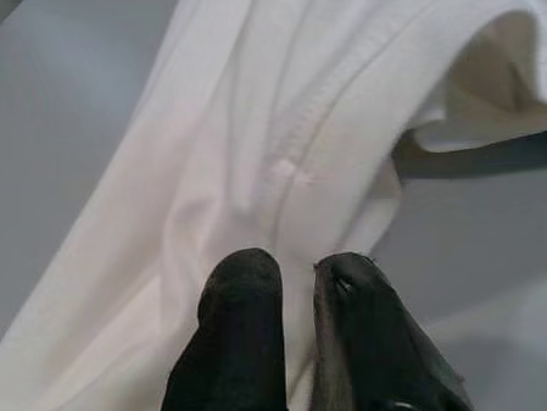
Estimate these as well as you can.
**What's the depth of point (249, 227) in this frame? Tell me briefly.**
Point (249, 227) sits about 11.7 cm away.

**Checking: how far is point (244, 140) from my camera right now? Tell me briefly.**
Roughly 12.6 cm from the viewpoint.

**What's the distance between point (244, 140) and point (78, 290)? Tell me briefly.**
I get 8.8 cm.

**Answer this for the image: point (78, 290) closer to the camera than point (322, 314)?**
no

**Would you say point (522, 149) lies more than 8 cm from where the camera is?**
yes

**I want to know how far point (324, 194) is from the camera. Tell me briefly.**
10.7 cm or so.

**Please estimate how far point (249, 227) lies from point (522, 149). Tell me briefly.**
It comes to 7.7 cm.

**Tell me the distance from the viewpoint to point (478, 295). Tell me briefly.**
It's 12.2 cm away.

